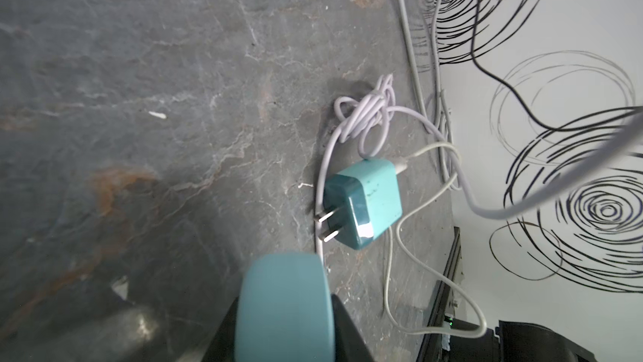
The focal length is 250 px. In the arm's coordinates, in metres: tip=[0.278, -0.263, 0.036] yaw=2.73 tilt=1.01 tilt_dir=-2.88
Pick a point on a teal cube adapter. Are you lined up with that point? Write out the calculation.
Teal cube adapter: pixel (363, 207)
Spot straight below the gripper: (239, 284)
Gap right in the image ≈ 0.070 m
Gap up in the image ≈ 0.028 m
Image right, in the arm's axes = (cos(yaw), sin(yaw)) = (cos(2.73), sin(2.73)) = (-0.916, 0.400)
Image up, in the arm's axes = (-sin(yaw), cos(yaw)) = (-0.400, -0.916)
Move = gap right * image right + gap up * image up = 0.070 * (-0.916, 0.400) + 0.028 * (-0.400, -0.916) = (-0.075, 0.002) m
New position = tip + move = (0.278, -0.263) + (-0.075, 0.002) = (0.203, -0.261) m
Length of the move = sqrt((-0.075)^2 + 0.002^2) = 0.075 m
Lined up (within 0.02 m)? 0.075 >= 0.02, so no
